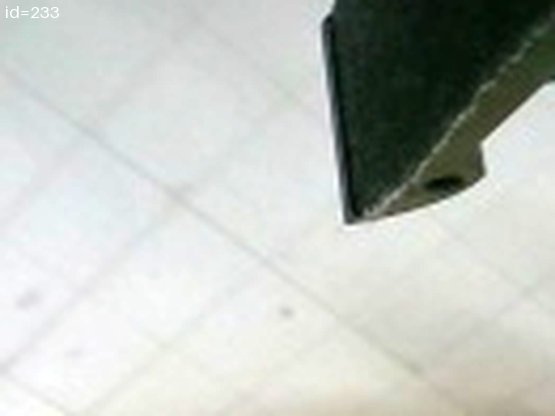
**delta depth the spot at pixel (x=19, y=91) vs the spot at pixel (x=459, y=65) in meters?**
The range offset of the spot at pixel (x=19, y=91) beyond the spot at pixel (x=459, y=65) is 0.050 m.

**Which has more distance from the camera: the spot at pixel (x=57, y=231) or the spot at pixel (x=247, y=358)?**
Measured from the camera, the farther of the spot at pixel (x=247, y=358) and the spot at pixel (x=57, y=231) is the spot at pixel (x=247, y=358).

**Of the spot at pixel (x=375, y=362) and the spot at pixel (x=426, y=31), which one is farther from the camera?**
In terms of distance to the camera, between the spot at pixel (x=426, y=31) and the spot at pixel (x=375, y=362) the larger belongs to the spot at pixel (x=375, y=362).

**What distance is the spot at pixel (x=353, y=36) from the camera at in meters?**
Judging by eye, the spot at pixel (x=353, y=36) is 0.102 m from the camera.

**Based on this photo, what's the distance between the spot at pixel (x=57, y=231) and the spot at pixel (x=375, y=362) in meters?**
Straight-line distance, the spot at pixel (x=57, y=231) to the spot at pixel (x=375, y=362): 0.064 m.

